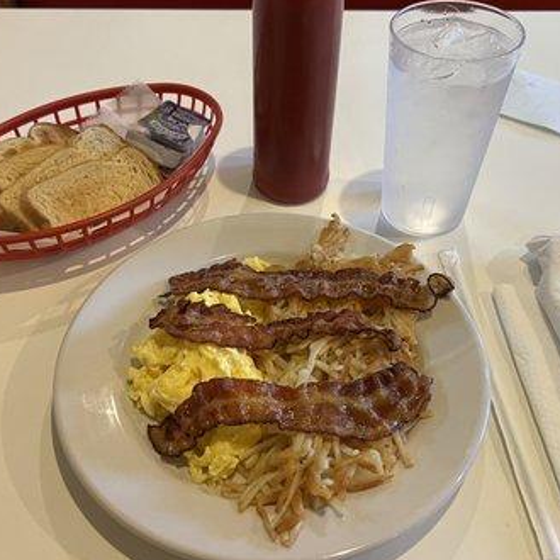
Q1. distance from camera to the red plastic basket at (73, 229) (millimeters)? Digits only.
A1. 603

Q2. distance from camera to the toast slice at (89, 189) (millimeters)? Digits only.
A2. 654

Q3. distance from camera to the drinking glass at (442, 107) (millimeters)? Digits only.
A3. 603

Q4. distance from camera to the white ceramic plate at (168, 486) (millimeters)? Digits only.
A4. 495

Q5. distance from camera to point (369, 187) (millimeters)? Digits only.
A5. 703

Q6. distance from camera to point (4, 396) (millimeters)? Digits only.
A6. 563

